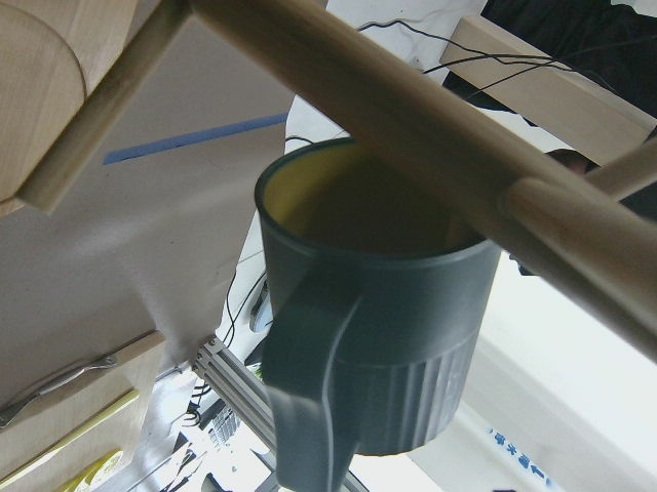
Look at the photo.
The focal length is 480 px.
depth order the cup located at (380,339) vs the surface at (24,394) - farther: the surface at (24,394)
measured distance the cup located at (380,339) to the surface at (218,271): 46.6 cm
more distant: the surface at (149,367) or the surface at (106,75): the surface at (149,367)
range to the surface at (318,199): 16.0 cm
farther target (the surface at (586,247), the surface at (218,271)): the surface at (218,271)
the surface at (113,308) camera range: 45.1 cm
